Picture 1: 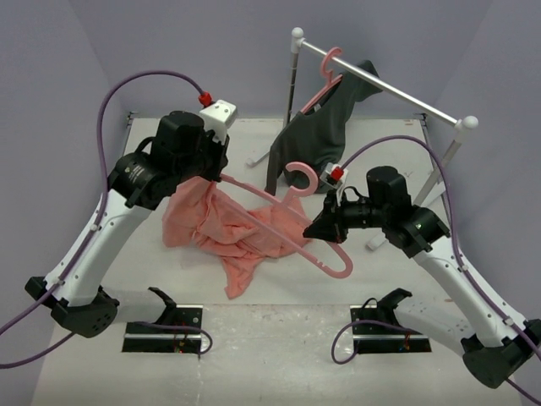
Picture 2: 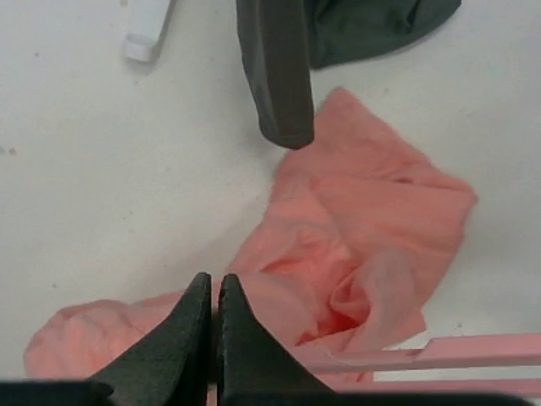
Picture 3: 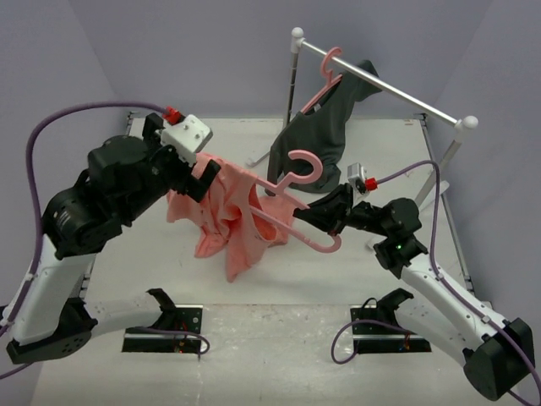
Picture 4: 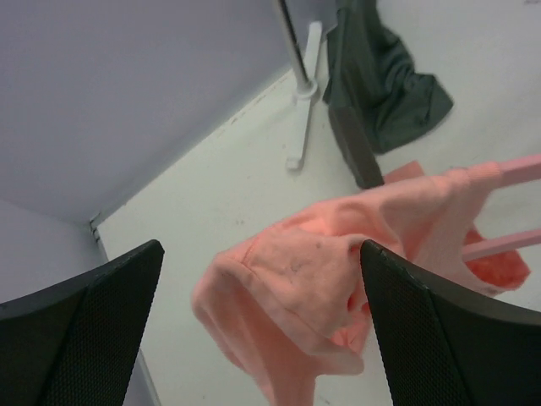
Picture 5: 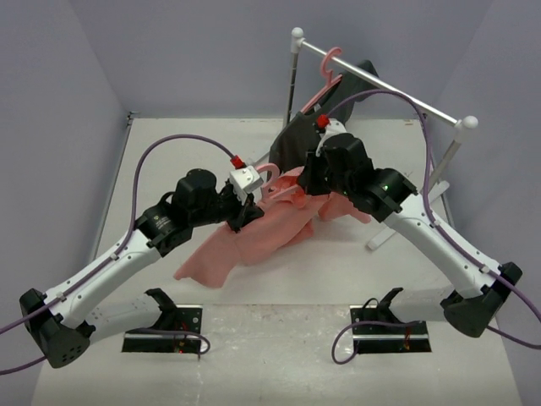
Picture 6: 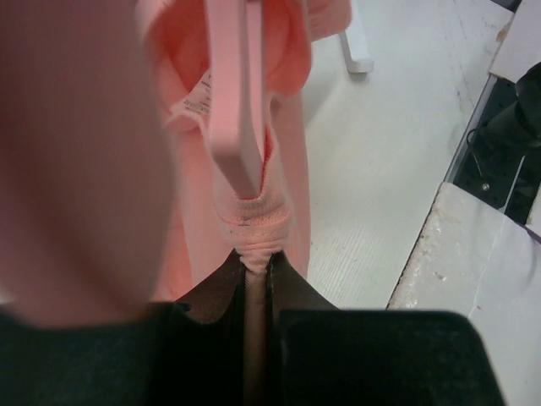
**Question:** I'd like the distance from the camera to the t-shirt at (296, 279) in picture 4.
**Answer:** approximately 6.1 in

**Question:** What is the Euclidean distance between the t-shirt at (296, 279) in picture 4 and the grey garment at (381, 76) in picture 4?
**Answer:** approximately 22.7 in

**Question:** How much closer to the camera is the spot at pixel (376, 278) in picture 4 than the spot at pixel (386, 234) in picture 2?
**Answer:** 13.2 in

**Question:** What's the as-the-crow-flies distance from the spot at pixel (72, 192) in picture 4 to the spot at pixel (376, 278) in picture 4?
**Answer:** approximately 31.3 in

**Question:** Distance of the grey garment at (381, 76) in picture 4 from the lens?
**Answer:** approximately 24.5 in

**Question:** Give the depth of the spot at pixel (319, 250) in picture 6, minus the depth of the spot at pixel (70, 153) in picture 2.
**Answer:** -4.1 in

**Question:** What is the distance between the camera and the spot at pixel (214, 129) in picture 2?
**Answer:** approximately 20.1 in

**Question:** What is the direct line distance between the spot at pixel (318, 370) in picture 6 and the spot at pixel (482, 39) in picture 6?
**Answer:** approximately 25.5 in

